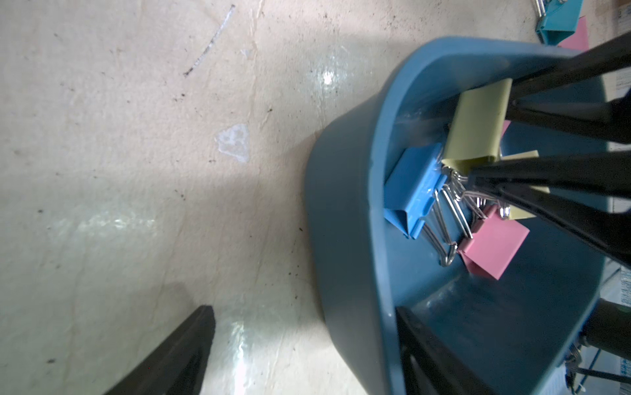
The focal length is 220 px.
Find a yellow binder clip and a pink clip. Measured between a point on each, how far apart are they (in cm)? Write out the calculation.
Yellow binder clip: pixel (477, 126), depth ~ 11.8 cm
Pink clip: pixel (495, 247), depth ~ 17.1 cm
Difference across the image ~ 9.1 cm
Depth difference = 17.1 - 11.8 = 5.3 cm
Distance = sqrt(difference across the image**2 + depth difference**2) = sqrt(9.1**2 + 5.3**2) = 10.5 cm
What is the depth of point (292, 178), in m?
0.117
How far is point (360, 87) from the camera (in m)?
0.134
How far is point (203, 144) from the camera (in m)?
0.098
